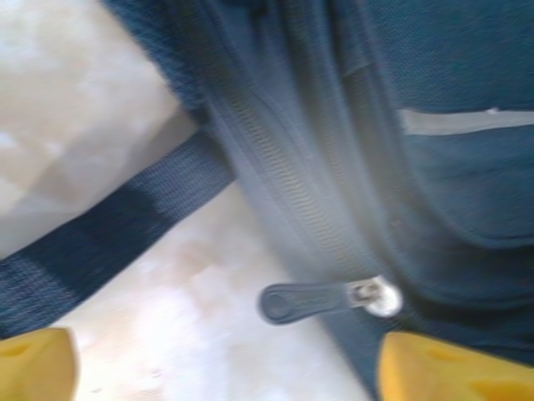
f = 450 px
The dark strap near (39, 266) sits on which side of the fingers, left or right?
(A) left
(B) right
A
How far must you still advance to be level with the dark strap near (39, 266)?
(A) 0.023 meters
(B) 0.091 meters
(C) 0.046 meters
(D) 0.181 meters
C
